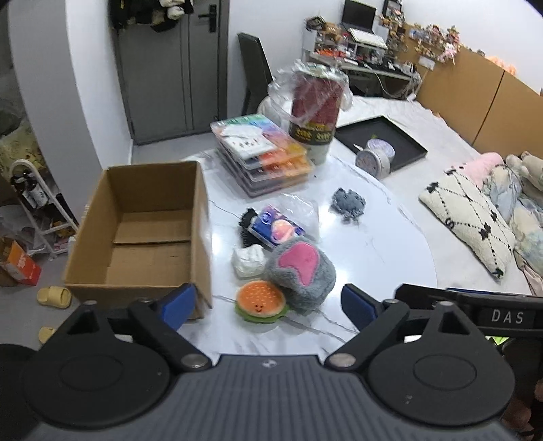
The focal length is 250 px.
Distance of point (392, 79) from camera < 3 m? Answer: Yes.
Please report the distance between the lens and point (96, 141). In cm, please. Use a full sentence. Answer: From the lens, point (96, 141) is about 84.3 cm away.
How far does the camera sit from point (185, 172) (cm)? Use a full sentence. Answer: In this image, the depth of point (185, 172) is roughly 35.8 cm.
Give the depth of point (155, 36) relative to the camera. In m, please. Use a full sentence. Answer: Point (155, 36) is at a depth of 1.201 m.
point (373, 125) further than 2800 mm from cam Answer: No.
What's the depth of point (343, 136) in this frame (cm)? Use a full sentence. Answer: The distance from the camera to point (343, 136) is 112.5 cm.
